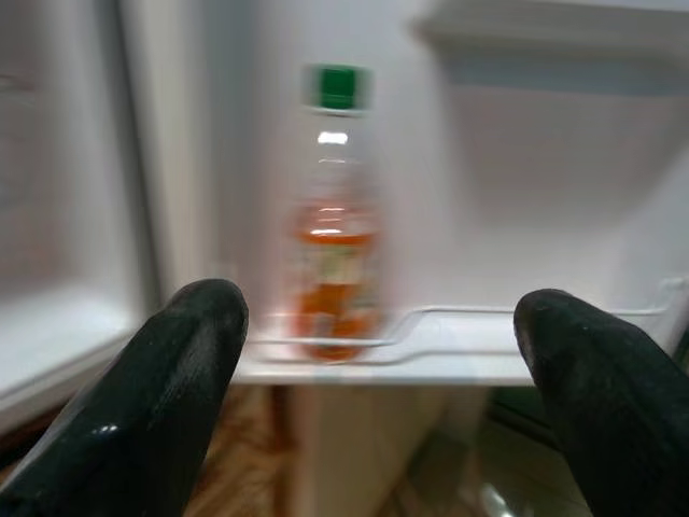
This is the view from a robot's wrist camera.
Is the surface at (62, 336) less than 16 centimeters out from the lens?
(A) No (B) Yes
A
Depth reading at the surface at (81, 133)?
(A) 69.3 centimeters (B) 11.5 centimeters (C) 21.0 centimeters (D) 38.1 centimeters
D
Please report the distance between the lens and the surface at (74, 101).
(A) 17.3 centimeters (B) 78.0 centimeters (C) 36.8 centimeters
C
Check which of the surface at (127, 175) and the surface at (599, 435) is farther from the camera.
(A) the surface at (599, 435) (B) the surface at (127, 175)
B
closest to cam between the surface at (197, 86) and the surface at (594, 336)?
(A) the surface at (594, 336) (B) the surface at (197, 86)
A
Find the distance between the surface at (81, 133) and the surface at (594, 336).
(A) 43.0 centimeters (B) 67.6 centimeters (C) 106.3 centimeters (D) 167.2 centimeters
A
